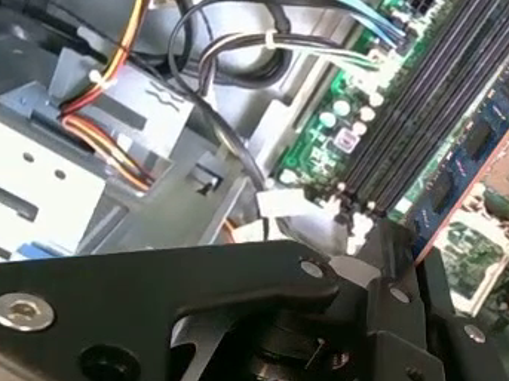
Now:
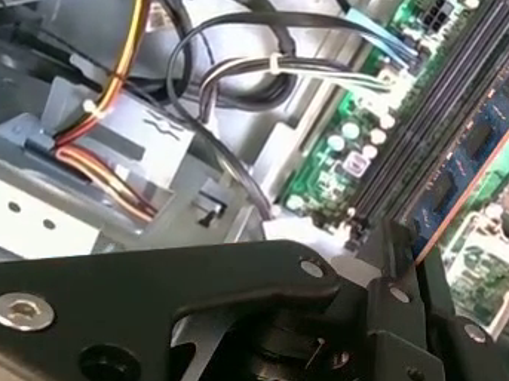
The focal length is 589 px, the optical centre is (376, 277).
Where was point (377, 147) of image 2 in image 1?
[366, 124]
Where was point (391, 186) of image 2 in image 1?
[379, 162]
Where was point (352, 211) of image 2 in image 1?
[342, 186]
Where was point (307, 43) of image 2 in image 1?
[303, 23]
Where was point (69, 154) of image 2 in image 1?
[73, 124]
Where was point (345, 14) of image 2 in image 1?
out of view
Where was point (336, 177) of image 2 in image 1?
[327, 153]
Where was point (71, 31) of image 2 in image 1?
[79, 5]
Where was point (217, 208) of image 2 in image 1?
[213, 181]
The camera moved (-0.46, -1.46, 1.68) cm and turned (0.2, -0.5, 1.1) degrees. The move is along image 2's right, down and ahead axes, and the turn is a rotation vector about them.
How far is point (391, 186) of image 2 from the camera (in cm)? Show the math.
Match in image 1: (379, 162)
Lens distortion: small
Corrected for the turn = (379, 162) rotated by (-0.2, 0.5, -1.1) degrees = (382, 164)
Parallax in y = 164 − 186 = -22 px
Pixels from centre = 164 − 277 = -113 px
Depth = (focal length × move down − pixels from centre × move ahead) ÷ parallax = (589 × (-1.46) − (-113) × 1.68) ÷ (-22) = (-859.94 − (-189.84)) ÷ (-22) = -670.1 ÷ (-22) = 30.5 cm
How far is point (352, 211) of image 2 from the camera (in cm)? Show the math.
Match in image 1: (342, 186)
Lens distortion: small
Corrected for the turn = (342, 186) rotated by (-0.2, 0.5, -1.1) degrees = (345, 189)
Parallax in y = 189 − 211 = -22 px
Pixels from centre = 189 − 277 = -88 px
Depth = (focal length × move down − pixels from centre × move ahead) ÷ parallax = (589 × (-1.46) − (-88) × 1.68) ÷ (-22) = (-859.94 − (-147.84)) ÷ (-22) = -712.1 ÷ (-22) = 32.4 cm
